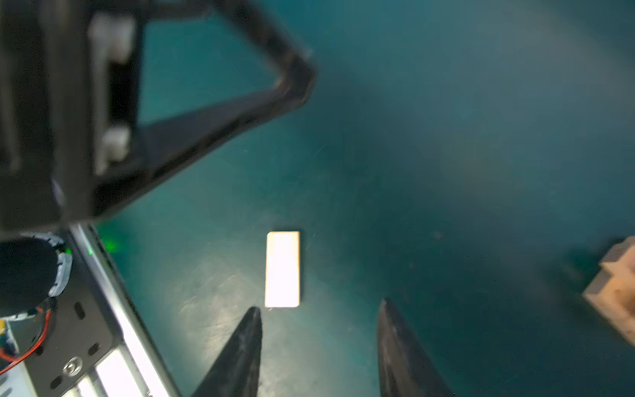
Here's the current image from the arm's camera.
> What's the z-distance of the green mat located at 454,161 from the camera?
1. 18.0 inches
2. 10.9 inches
2
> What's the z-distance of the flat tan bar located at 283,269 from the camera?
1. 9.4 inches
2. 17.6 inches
1
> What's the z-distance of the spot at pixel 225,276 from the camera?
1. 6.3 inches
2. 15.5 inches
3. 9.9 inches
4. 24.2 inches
3
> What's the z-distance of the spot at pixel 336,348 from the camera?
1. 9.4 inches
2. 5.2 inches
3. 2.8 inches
1
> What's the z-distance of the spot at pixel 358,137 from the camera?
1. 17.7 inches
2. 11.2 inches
2
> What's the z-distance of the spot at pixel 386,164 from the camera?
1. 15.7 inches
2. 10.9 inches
2
